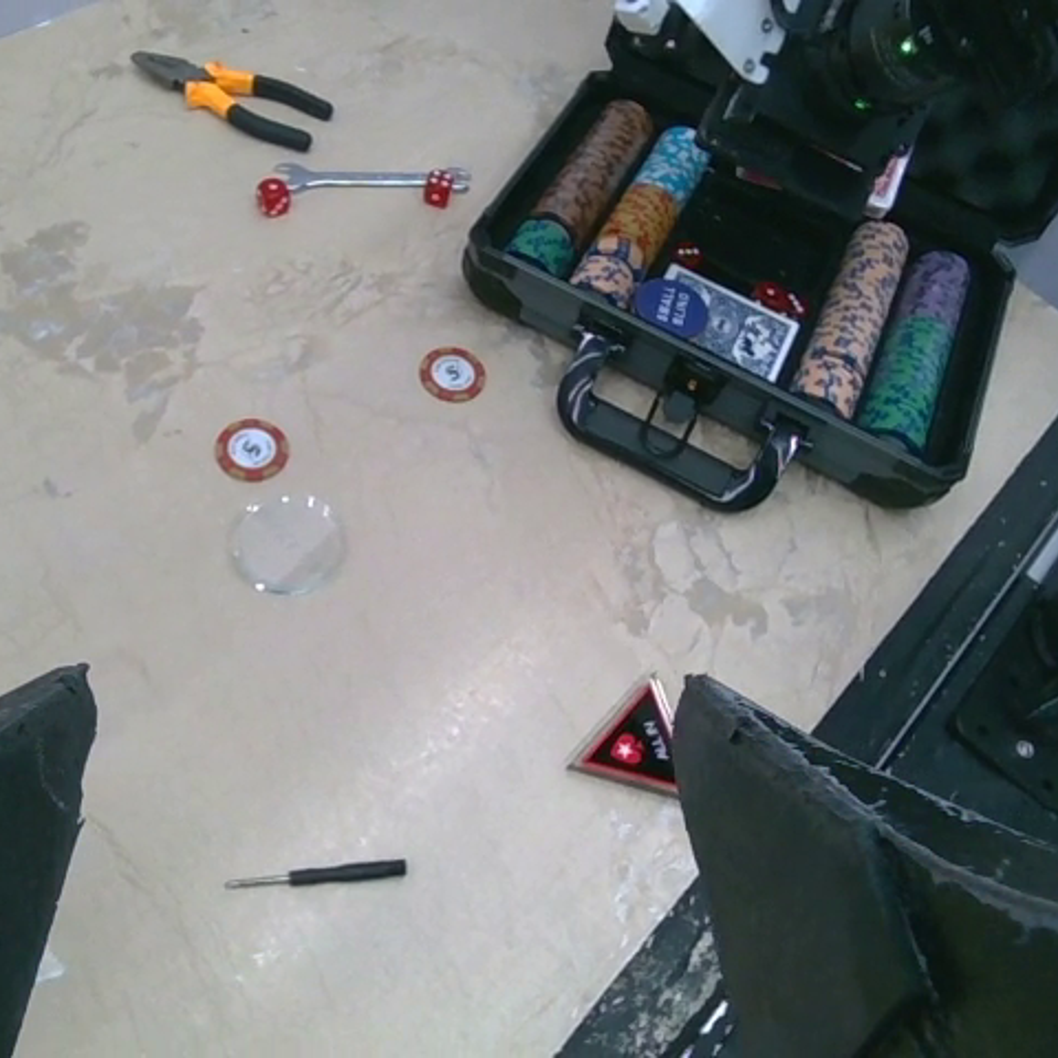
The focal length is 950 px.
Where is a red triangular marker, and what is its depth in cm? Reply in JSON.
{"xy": [624, 754], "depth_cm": 47.0}
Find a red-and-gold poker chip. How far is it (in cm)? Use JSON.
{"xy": [247, 450], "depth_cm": 52.7}
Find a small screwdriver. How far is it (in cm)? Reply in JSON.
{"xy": [384, 869], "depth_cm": 42.8}
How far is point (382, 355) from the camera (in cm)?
57.5
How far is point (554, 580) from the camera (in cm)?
51.9
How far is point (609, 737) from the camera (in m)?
0.475
